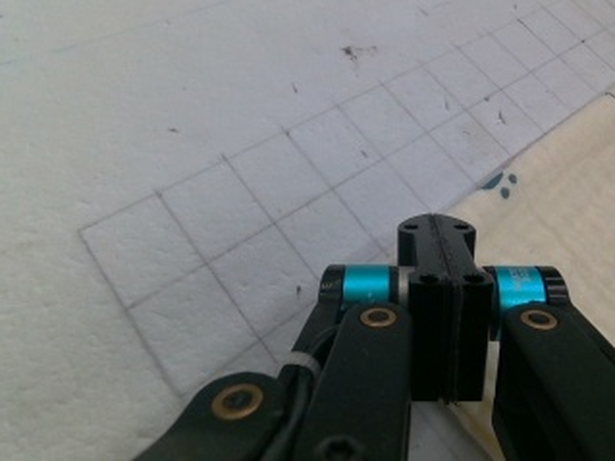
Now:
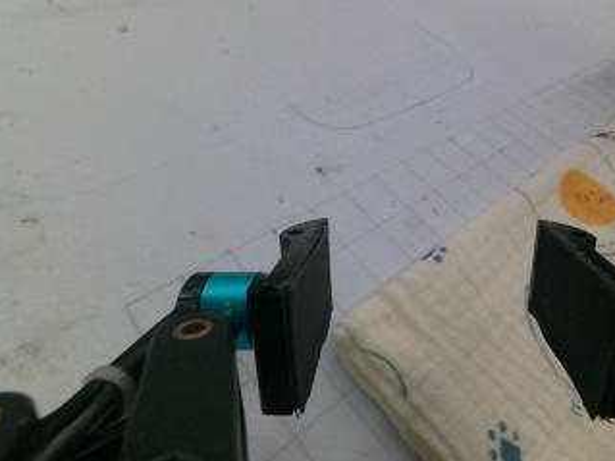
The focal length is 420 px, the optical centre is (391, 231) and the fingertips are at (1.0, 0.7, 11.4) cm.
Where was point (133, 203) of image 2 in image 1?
[88, 83]
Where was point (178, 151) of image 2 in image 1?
[150, 12]
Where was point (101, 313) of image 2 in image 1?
[41, 240]
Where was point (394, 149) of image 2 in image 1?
[446, 29]
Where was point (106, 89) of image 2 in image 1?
out of view
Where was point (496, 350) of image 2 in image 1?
[585, 311]
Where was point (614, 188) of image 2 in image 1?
out of view
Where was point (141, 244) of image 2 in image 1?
[100, 142]
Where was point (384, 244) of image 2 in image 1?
[436, 157]
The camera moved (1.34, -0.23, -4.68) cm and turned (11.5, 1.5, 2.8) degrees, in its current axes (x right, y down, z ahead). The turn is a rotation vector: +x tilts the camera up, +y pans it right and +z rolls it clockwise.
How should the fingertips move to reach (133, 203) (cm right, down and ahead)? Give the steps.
In image 1: (88, 83)
Lens distortion: small
Corrected for the turn = (88, 83) rotated by (-11.5, -1.5, -2.8) degrees = (81, 185)
Disparity in x = 81 − 133 = -52 px
Pixels from centre = 81 − 391 = -310 px
Depth = (focal length × move right − pixels from centre × move ahead) / disparity = (420 × 1.34 − (-310) × (-4.68)) / (-52) = (562.8 − 1450.8) / (-52) = -888 / (-52) = 17.1 cm
Right of the camera = (x − centre x) × depth / focal length = (133 − 391) × 17.1 / 420 = -10.5 cm
Down from the camera = (y − centre y) × depth / focal length = (203 − 231) × 17.1 / 420 = -1.1 cm
From the fingertips = (right, down, depth) − fingertips = (-10.5, -1.1, 17.1) − (1.0, 0.7, 11.4) = (-11.5, -1.8, 5.7) cm
Between the fingers? no
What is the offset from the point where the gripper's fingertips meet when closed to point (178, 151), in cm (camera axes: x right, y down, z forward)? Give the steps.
In image 1: (150, 12)
Lens distortion: small
Corrected for the turn = (150, 12) rotated by (-11.5, -1.5, -2.8) degrees = (146, 119)
Disparity in x = 146 − 178 = -32 px
Pixels from centre = 146 − 391 = -245 px
Depth = (focal length × move right − pixels from centre × move ahead) / disparity = (420 × 1.34 − (-245) × (-4.68)) / (-32) = (562.8 − 1146.6) / (-32) = -583.8 / (-32) = 18.2 cm
Right of the camera = (x − centre x) × depth / focal length = (178 − 391) × 18.2 / 420 = -9.2 cm
Down from the camera = (y − centre y) × depth / focal length = (151 − 231) × 18.2 / 420 = -3.5 cm
From the fingertips = (right, down, depth) − fingertips = (-9.2, -3.5, 18.2) − (1.0, 0.7, 11.4) = (-10.2, -4.2, 6.8) cm
Between the fingers? no
